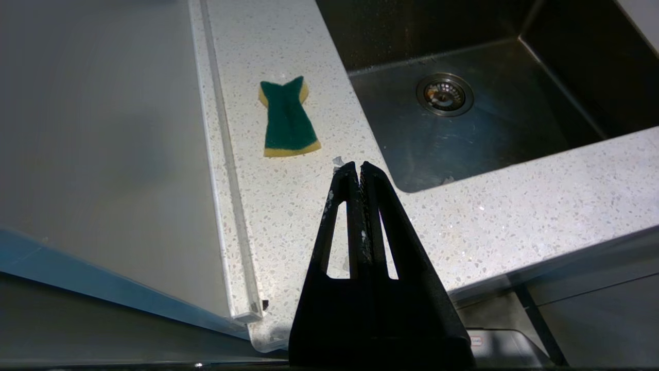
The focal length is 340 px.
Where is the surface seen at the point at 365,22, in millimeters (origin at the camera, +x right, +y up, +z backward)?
(69, 316, -629)

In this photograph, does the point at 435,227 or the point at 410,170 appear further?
the point at 410,170

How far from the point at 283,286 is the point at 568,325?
0.910 m

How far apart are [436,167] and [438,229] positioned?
330mm

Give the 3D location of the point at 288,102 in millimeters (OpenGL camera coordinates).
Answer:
(-48, 102, -387)

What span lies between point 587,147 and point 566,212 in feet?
0.341

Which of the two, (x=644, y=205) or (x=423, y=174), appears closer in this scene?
(x=644, y=205)

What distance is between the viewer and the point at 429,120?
0.681 metres

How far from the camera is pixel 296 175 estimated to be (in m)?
0.358

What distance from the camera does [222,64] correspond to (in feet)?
1.410

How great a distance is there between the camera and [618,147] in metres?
0.378

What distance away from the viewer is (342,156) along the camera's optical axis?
0.371 metres

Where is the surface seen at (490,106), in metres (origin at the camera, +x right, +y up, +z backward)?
(0.332, 0.171, -0.683)

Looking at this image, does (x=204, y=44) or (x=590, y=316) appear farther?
(x=590, y=316)

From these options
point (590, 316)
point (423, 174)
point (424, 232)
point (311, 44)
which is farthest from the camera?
point (590, 316)

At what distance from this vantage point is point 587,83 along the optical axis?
0.619 meters

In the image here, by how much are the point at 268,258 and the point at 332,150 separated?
13.9cm

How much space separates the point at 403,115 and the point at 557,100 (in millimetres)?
318

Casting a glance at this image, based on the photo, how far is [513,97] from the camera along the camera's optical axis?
0.691 m

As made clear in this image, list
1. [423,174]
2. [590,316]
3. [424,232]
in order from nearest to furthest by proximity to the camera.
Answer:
[424,232] < [423,174] < [590,316]

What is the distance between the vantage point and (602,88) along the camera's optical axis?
1.934 ft

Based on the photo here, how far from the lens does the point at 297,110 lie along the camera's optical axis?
377 mm

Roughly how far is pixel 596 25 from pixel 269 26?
1.780 ft
